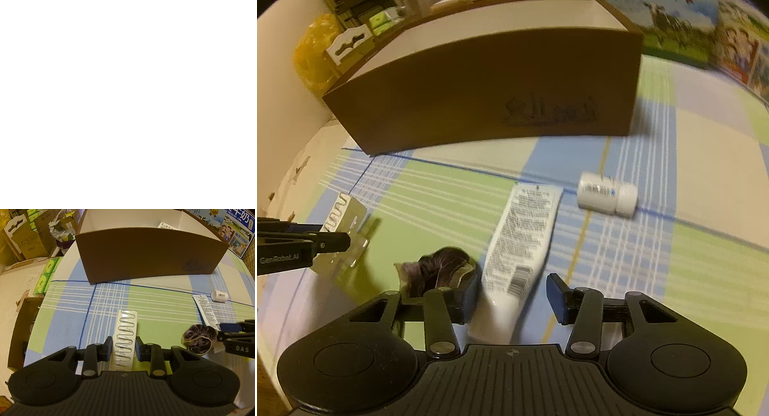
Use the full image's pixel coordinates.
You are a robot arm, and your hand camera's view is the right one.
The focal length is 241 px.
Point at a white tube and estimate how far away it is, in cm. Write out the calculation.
Pixel: (522, 236)
Edge pixels: (485, 256), (542, 271)
Size in the image = sqrt((542 - 485)**2 + (271 - 256)**2) = 59 px
Physical size ~ 4.2 cm
Distance from the camera = focal length * physical size / size in the image = 241 * 4.2 / 59 = 17.2 cm
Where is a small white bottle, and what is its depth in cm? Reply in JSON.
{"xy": [607, 197], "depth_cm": 17.3}
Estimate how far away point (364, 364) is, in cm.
4.4
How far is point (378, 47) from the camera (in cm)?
25.9
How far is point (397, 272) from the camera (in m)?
0.196
